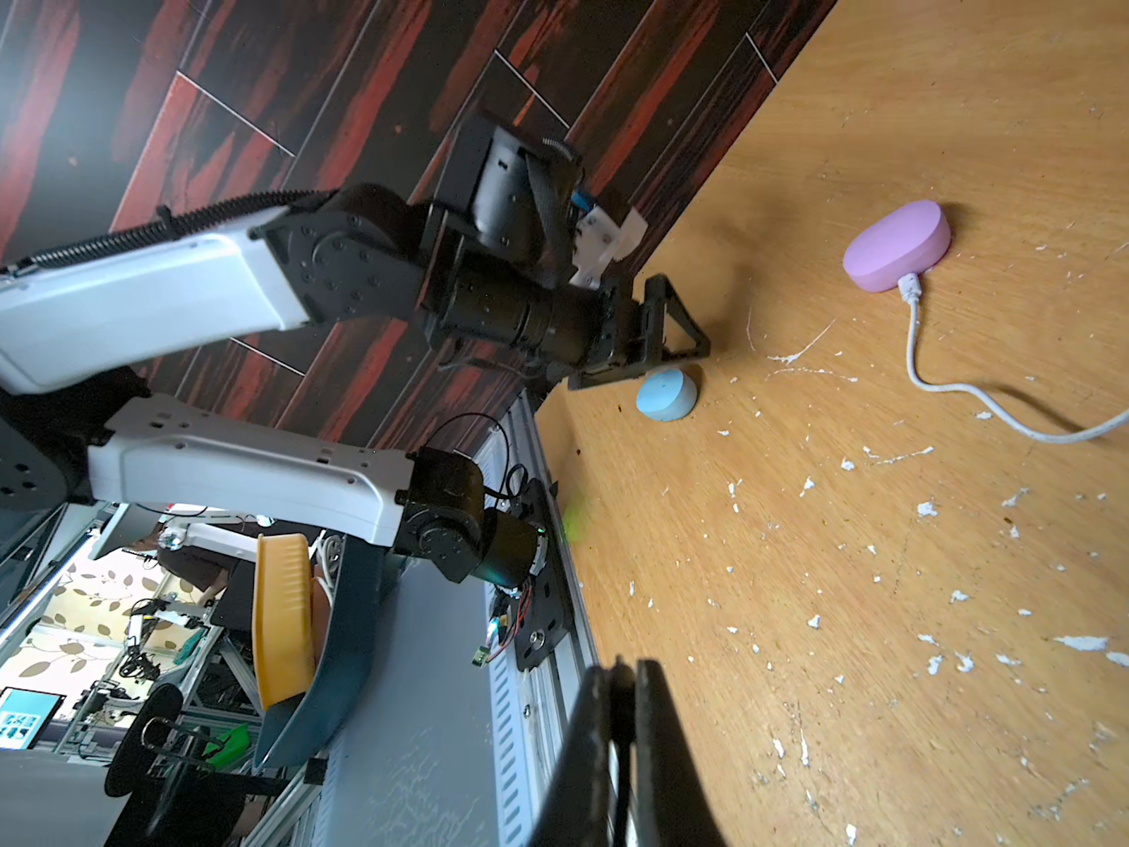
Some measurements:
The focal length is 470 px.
In this image, the depth of the pink case is roughly twenty-nine centimetres.
The real width of the pink case is roughly four centimetres.
